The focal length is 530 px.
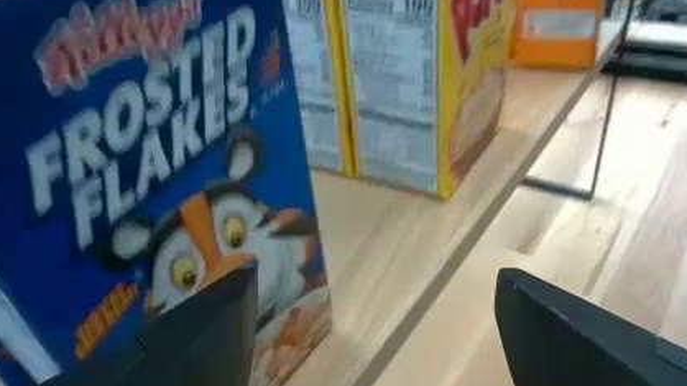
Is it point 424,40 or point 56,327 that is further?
point 424,40

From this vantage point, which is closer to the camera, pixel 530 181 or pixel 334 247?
pixel 334 247

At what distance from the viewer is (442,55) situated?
0.602ft

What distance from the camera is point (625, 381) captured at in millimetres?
66

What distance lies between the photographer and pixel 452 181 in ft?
0.716

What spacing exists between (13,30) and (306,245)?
0.288ft

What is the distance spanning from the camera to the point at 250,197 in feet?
0.395

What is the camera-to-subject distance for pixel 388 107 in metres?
0.206

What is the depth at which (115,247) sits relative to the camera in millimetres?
95

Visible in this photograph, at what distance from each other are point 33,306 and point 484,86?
18.4cm

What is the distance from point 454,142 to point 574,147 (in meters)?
0.348

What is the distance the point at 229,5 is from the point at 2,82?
0.043 metres

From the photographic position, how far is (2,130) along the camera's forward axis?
0.075 m

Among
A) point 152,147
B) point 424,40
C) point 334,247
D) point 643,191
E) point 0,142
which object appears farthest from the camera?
point 643,191

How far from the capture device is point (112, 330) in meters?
0.099

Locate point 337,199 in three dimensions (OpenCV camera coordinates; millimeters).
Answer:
(-3, 3, 229)

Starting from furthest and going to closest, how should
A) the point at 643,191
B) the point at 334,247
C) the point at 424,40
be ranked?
the point at 643,191 > the point at 334,247 > the point at 424,40

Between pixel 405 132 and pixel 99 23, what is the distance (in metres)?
0.141

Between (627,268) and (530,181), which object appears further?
(530,181)

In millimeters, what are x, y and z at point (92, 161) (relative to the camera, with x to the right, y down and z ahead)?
(-41, -5, 87)

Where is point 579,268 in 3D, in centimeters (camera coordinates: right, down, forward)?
(16.8, 5.4, 38.0)

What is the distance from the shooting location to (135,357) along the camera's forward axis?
67 millimetres

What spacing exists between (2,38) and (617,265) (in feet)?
1.304
